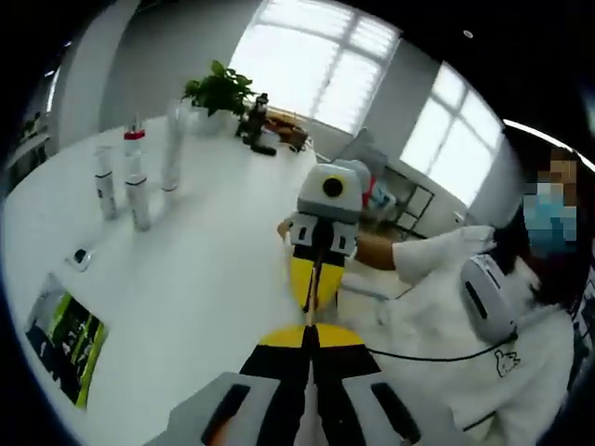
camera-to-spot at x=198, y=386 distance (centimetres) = 11.5
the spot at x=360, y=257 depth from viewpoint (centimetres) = 40.9
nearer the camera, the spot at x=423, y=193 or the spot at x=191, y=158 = spot at x=191, y=158
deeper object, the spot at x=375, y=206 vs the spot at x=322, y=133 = spot at x=322, y=133
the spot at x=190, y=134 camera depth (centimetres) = 68.8
